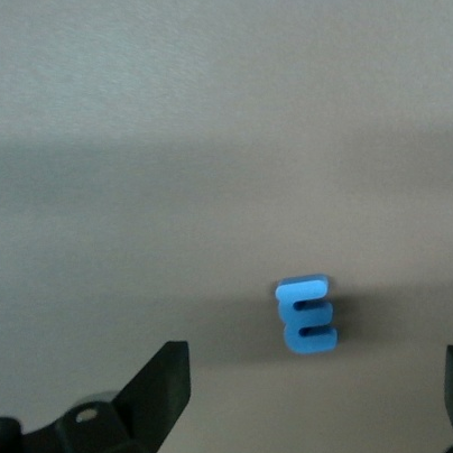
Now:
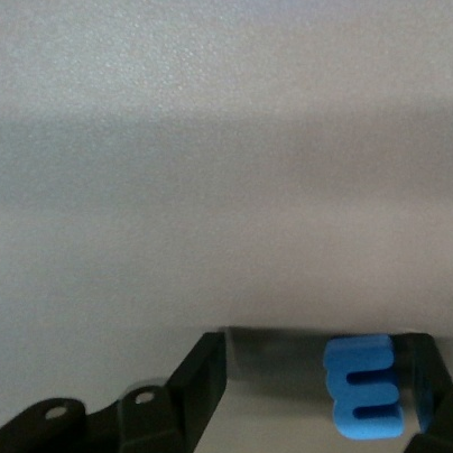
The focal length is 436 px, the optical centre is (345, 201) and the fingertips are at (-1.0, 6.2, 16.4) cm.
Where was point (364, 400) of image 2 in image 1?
[307, 323]
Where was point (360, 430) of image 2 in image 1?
[304, 345]
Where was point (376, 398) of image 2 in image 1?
[315, 321]
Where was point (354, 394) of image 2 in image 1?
[299, 318]
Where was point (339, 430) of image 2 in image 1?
[289, 347]
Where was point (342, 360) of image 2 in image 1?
[290, 293]
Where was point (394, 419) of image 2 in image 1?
[329, 337]
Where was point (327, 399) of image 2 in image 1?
[281, 326]
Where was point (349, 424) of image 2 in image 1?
[296, 341]
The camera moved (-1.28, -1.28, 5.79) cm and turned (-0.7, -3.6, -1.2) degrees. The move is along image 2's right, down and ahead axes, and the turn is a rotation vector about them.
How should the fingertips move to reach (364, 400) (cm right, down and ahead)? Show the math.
In image 1: (307, 323)
Lens distortion: small
Corrected for the turn = (307, 323) rotated by (0.7, 3.6, 1.2) degrees = (332, 316)
Parallax in y = 316 - 400 = -84 px
Pixels from centre = 316 - 201 = 115 px
Depth = (focal length * move down - pixels from centre * move ahead) / parallax = (436 * (-1.28) - 115 * 5.79) / (-84) = (-558.08 - 665.85) / (-84) = -1223.93 / (-84) = 14.6 cm
Right of the camera = (x - centre x) * depth / focal length = (364 - 345) * 14.6 / 436 = 0.6 cm
Down from the camera = (y - centre y) * depth / focal length = (400 - 201) * 14.6 / 436 = 6.7 cm
Offset = (right, down, depth) - fingertips = (0.6, 6.7, 14.6) - (-1.0, 6.2, 16.4) = (1.6, 0.5, -1.8) cm
If I closed now, would that point be between the fingertips? yes
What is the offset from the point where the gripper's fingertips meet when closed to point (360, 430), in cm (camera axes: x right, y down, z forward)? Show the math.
In image 1: (304, 345)
Lens distortion: small
Corrected for the turn = (304, 345) rotated by (0.7, 3.6, 1.2) degrees = (329, 338)
Parallax in y = 338 - 430 = -92 px
Pixels from centre = 338 - 201 = 137 px
Depth = (focal length * move down - pixels from centre * move ahead) / parallax = (436 * (-1.28) - 137 * 5.79) / (-92) = (-558.08 - 793.23) / (-92) = -1351.31 / (-92) = 14.7 cm
Right of the camera = (x - centre x) * depth / focal length = (360 - 345) * 14.7 / 436 = 0.5 cm
Down from the camera = (y - centre y) * depth / focal length = (430 - 201) * 14.7 / 436 = 7.7 cm
Offset = (right, down, depth) - fingertips = (0.5, 7.7, 14.7) - (-1.0, 6.2, 16.4) = (1.5, 1.5, -1.7) cm
If I closed now, would that point be between the fingertips? maybe
